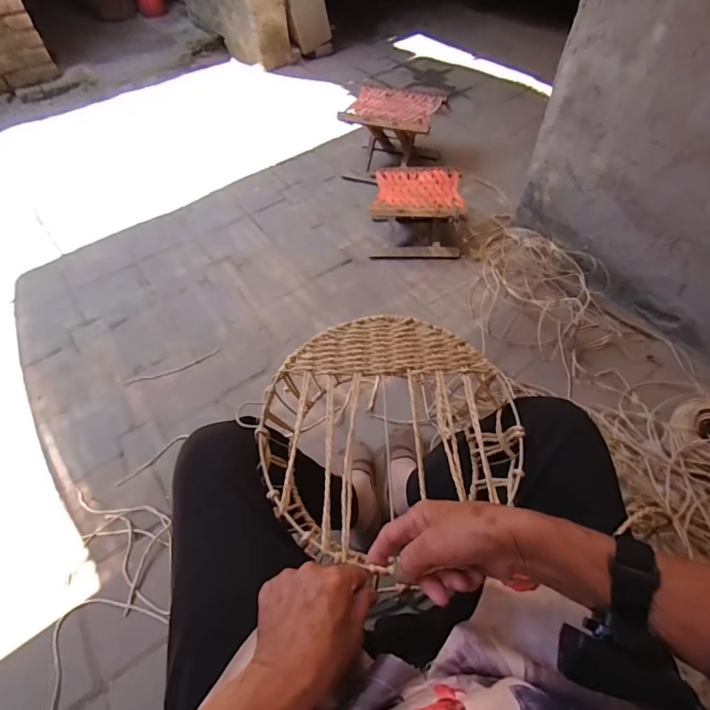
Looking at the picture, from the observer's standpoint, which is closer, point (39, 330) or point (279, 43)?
point (39, 330)

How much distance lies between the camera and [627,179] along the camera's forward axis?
3.404 ft

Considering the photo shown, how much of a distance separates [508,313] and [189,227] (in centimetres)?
110.4

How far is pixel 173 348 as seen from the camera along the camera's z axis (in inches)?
45.75

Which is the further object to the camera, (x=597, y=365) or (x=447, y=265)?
(x=447, y=265)

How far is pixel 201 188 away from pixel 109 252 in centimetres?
58.4

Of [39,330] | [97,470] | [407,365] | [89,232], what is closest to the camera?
[407,365]

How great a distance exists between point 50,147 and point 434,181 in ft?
5.616

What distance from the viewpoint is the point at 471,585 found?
338 mm

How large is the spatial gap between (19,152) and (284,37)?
1368mm

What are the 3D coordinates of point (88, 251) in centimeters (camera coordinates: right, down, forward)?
(-88.5, -34.3, 139.3)

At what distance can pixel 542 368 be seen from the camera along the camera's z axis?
3.667 feet

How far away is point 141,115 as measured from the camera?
2080 mm

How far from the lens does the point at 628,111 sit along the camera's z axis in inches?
37.25

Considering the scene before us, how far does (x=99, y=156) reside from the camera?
182.6 cm

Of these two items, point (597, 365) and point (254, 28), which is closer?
point (597, 365)

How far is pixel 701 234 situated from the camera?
0.979 metres

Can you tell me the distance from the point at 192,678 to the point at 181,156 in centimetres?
202.9

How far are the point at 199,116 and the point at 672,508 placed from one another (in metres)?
2.388

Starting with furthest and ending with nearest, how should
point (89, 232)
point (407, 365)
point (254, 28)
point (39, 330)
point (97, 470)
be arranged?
point (254, 28) → point (89, 232) → point (39, 330) → point (97, 470) → point (407, 365)

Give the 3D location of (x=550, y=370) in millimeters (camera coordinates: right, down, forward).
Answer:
(519, 40, 1115)

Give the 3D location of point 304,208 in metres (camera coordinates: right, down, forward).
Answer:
(-0.186, -0.544, 1.555)

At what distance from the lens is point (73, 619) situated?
77.3cm
